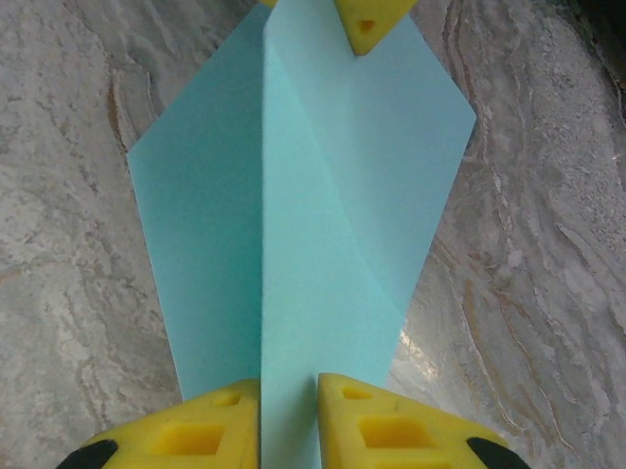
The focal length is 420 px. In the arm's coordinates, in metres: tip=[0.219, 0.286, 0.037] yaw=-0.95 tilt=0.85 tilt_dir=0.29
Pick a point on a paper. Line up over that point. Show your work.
Paper: pixel (320, 196)
Going straight down, the gripper lands at: (293, 396)
Offset right in the image: about 0.007 m
Offset up in the image: about 0.050 m
Image right, in the arm's axes = (cos(yaw), sin(yaw)) = (cos(-0.95), sin(-0.95)) = (0.582, -0.813)
Image up, in the arm's axes = (-sin(yaw), cos(yaw)) = (0.813, 0.582)
Move = offset right * image right + offset up * image up = 0.007 * (0.582, -0.813) + 0.050 * (0.813, 0.582) = (0.045, 0.023) m
New position = tip + move = (0.219, 0.286) + (0.045, 0.023) = (0.264, 0.309) m
Length of the move = sqrt(0.045^2 + 0.023^2) = 0.051 m
Lined up to begin with (within 0.02 m)? 0.051 >= 0.02, so no
